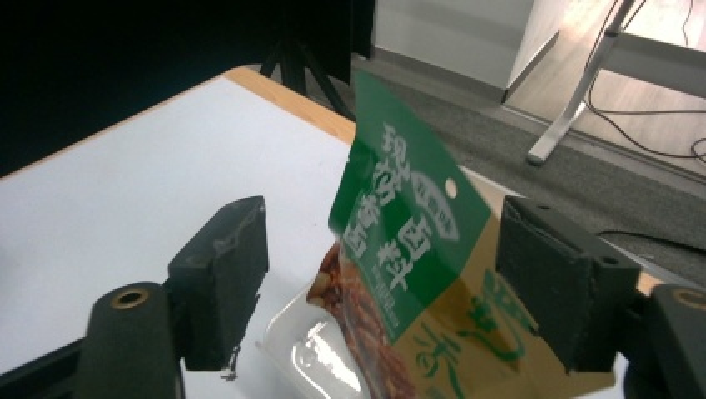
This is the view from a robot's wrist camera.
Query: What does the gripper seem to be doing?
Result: Handling a green and tan packet
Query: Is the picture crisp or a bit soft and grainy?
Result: The picture is a bit soft and grainy.
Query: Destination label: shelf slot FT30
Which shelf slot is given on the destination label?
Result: Shelf slot FT30
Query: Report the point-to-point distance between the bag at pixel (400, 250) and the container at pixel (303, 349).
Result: around 17.6 cm
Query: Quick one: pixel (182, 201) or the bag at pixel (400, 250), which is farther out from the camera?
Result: pixel (182, 201)
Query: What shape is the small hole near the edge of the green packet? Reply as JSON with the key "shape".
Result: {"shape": "round"}
